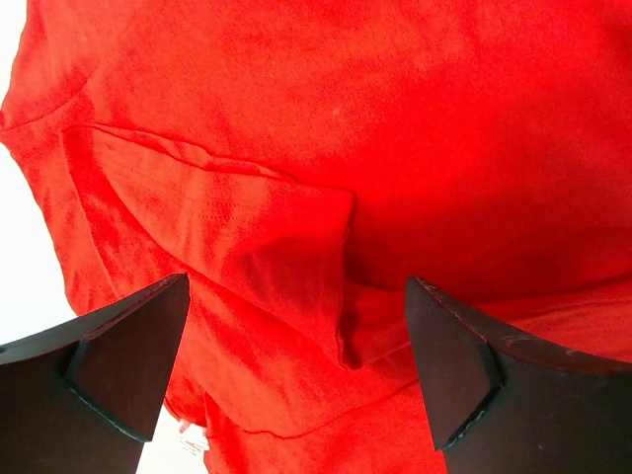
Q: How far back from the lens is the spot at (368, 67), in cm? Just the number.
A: 13.7
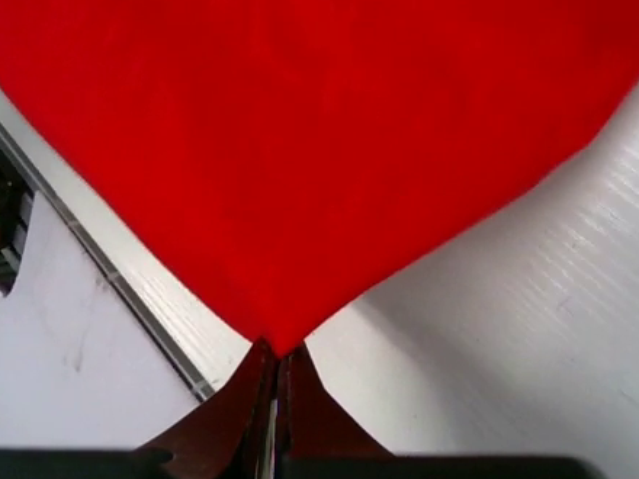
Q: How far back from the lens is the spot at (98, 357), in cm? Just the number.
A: 37.7
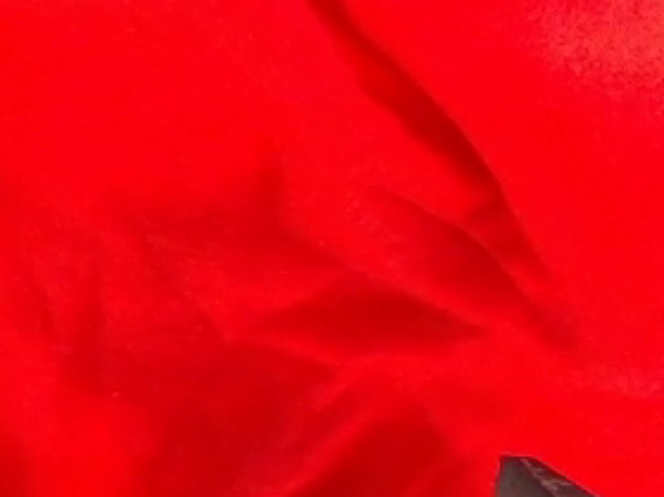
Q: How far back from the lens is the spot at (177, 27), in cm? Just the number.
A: 13.3
